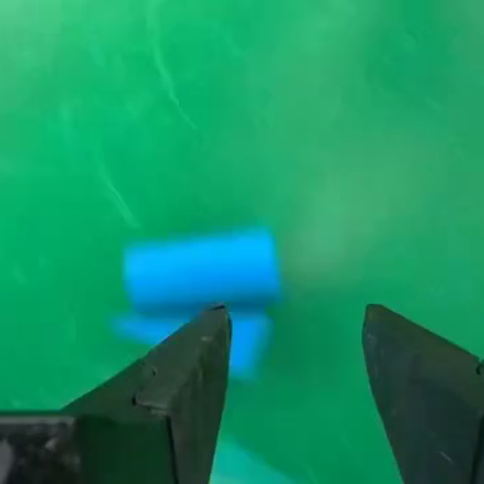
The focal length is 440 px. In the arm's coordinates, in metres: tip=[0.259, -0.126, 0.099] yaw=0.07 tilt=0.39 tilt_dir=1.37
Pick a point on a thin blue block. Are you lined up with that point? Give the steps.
Thin blue block: pixel (192, 273)
Spot straight below the gripper: (259, 293)
Error right in the image ≈ -0.030 m
Error up in the image ≈ 0.009 m
Image right, in the arm's axes = (cos(yaw), sin(yaw)) = (cos(0.07), sin(0.07)) = (0.998, 0.070)
Image up, in the arm's axes = (-sin(yaw), cos(yaw)) = (-0.070, 0.998)
Move = error right × image right + error up × image up = -0.030 × (0.998, 0.070) + 0.009 × (-0.070, 0.998) = (-0.031, 0.007) m
Goal = tip + move = (0.259, -0.126) + (-0.031, 0.007) = (0.228, -0.119) m
Length of the move = √((-0.031)² + 0.007²) = 0.032 m
Lined up (within 0.02 m)? 0.032 ≥ 0.02, so no
